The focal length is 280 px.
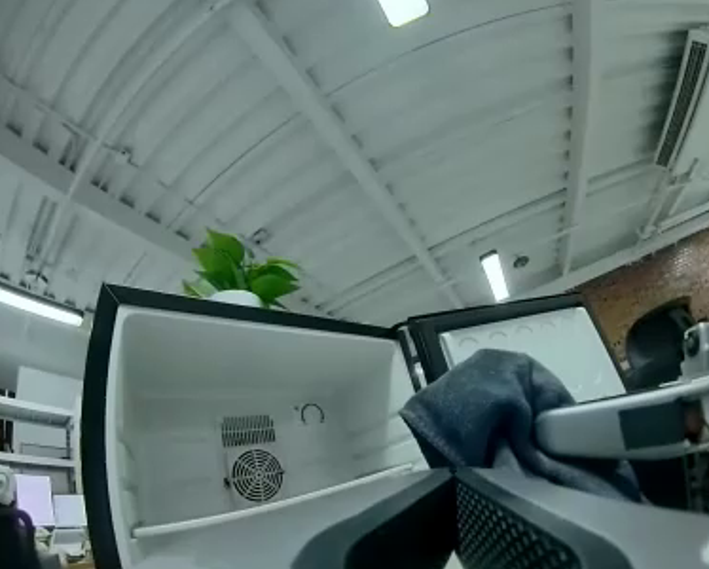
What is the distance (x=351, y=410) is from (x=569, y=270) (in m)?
4.514

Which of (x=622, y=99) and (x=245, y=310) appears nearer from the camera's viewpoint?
(x=245, y=310)

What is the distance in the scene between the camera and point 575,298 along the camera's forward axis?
1.554 ft

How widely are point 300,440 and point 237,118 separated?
1.933 meters

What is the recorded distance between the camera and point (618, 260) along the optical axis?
3.097 meters

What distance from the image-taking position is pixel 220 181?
2087 mm

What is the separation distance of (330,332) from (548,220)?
3427mm

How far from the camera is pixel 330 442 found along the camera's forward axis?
509 mm

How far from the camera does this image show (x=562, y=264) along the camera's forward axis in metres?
3.407

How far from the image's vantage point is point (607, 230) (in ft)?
9.568

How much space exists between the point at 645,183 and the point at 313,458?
4130mm

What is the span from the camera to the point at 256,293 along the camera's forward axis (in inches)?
19.47

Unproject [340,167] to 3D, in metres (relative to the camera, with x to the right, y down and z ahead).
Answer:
(-0.130, -0.863, 2.151)

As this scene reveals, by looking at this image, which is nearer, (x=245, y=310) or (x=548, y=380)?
(x=548, y=380)

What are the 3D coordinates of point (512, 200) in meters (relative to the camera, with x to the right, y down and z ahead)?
(1.530, -0.905, 2.564)

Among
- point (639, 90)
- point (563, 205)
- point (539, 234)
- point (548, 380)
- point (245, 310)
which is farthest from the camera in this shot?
point (539, 234)

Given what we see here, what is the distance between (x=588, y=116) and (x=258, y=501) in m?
2.790

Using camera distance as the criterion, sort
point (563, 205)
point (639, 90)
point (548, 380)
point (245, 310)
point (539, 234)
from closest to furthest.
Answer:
point (548, 380) → point (245, 310) → point (639, 90) → point (563, 205) → point (539, 234)

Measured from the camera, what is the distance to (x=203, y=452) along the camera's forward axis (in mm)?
392

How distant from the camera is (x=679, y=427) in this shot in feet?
0.207

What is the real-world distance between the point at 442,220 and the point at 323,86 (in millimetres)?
1624

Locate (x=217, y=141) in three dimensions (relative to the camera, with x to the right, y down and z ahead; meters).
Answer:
(-0.926, -0.928, 1.849)

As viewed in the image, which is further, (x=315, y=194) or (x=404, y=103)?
(x=315, y=194)
